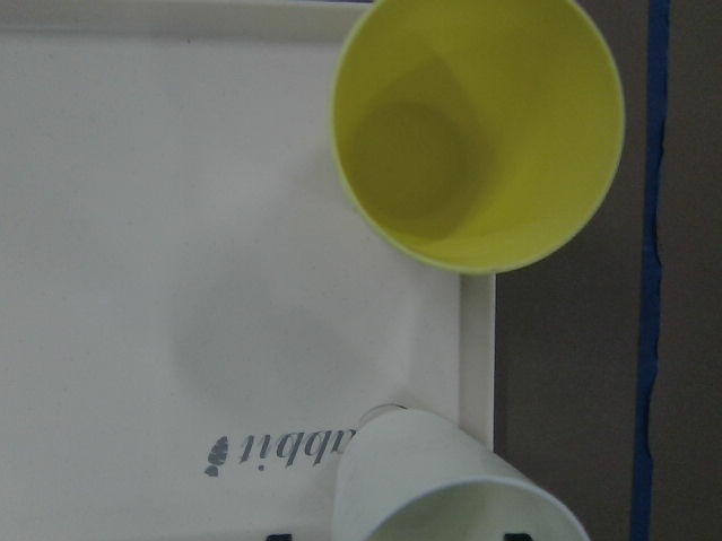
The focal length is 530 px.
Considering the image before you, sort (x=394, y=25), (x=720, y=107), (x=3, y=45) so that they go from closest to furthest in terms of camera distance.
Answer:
(x=394, y=25), (x=3, y=45), (x=720, y=107)

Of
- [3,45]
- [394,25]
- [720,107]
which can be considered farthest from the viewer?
[720,107]

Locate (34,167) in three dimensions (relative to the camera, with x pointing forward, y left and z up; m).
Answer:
(0.194, 0.121, 0.038)

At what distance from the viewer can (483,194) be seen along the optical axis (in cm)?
19.7

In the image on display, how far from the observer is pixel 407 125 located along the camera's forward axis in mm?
210

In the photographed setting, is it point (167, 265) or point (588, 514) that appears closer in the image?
point (167, 265)

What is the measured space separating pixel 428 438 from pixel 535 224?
0.079m

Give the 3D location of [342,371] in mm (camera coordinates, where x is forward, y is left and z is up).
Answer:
(216, 7, -41)

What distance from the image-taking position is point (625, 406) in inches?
9.29

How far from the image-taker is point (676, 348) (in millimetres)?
237

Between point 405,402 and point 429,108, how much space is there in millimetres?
121

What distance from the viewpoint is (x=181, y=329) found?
20.6cm

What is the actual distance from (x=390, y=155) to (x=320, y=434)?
11.7 cm

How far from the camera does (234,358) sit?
0.687ft

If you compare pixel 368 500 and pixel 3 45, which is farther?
pixel 3 45

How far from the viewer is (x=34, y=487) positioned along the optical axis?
0.202m

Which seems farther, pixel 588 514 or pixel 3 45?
pixel 588 514

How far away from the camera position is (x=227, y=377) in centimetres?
21.0

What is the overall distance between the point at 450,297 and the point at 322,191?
0.069 metres

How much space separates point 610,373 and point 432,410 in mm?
83

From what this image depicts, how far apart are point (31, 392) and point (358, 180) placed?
150mm

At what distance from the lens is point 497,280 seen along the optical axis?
0.734ft

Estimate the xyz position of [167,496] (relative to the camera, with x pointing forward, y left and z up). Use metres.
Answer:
(0.210, 0.077, -0.091)
